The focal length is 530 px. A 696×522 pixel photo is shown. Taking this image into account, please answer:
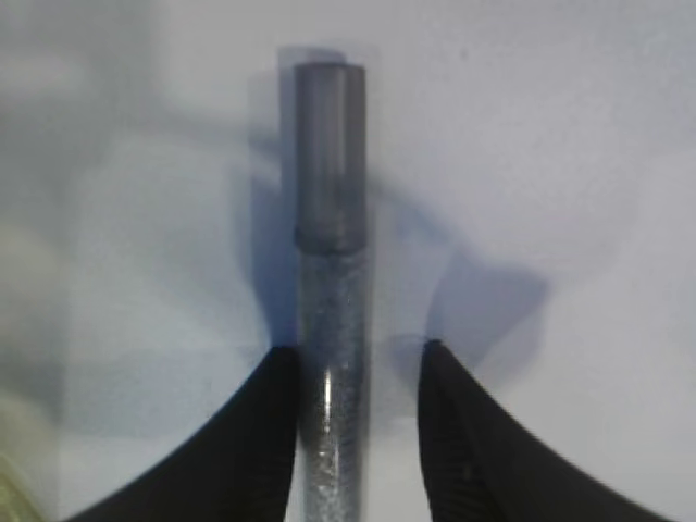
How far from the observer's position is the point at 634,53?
95mm

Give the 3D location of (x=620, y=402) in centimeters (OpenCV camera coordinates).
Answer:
(6.2, 3.6, 12.3)

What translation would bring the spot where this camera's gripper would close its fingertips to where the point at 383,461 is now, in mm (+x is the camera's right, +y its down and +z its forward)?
(6, 20, 7)

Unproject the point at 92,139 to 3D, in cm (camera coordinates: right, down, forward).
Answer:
(-4.7, -1.9, 9.9)

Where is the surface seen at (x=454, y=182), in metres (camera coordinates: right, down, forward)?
(0.020, -0.012, 0.103)

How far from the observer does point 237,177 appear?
10.2 cm

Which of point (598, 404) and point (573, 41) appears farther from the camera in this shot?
point (598, 404)

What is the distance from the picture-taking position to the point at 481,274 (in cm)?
11.0

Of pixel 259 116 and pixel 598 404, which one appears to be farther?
pixel 598 404

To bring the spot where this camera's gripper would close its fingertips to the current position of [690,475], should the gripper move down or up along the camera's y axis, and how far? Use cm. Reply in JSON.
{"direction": "down", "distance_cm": 2.5}

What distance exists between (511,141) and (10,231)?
98 mm

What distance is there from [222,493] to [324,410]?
4.5 cm

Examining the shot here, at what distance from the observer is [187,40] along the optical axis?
93 millimetres

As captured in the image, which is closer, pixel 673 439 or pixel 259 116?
pixel 259 116

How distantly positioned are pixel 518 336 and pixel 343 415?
4.1cm

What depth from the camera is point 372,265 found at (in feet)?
0.359

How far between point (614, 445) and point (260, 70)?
11.5 centimetres

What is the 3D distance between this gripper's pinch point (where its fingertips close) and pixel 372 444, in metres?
0.017

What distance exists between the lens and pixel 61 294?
0.111 metres

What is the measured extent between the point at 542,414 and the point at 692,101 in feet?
0.237

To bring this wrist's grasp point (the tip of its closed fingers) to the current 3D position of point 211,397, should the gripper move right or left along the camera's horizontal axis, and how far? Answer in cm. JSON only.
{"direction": "left", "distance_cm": 3.3}

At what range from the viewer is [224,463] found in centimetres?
7.4

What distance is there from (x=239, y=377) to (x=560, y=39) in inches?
3.65

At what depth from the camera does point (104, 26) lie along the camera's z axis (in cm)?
9.2

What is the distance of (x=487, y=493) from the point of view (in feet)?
0.220
